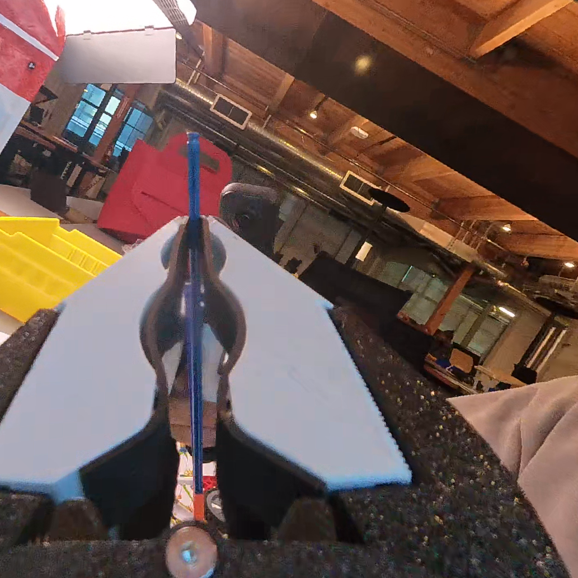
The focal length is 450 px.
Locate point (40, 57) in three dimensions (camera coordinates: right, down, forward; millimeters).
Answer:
(-267, -248, 425)

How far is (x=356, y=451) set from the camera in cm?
7.3

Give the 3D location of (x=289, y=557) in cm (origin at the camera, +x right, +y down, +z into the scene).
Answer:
(-0.1, 3.1, 5.4)

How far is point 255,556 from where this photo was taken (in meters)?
0.05

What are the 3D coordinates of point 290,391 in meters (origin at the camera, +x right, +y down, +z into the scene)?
(-0.001, 0.017, 0.080)

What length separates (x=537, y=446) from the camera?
1.442 ft

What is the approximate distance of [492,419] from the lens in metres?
0.48

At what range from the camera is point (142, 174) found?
1.08m

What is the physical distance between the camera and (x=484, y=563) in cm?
6.3

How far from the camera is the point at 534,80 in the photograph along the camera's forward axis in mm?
4194

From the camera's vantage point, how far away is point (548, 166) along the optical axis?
4435 millimetres

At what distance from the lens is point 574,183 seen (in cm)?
449.8
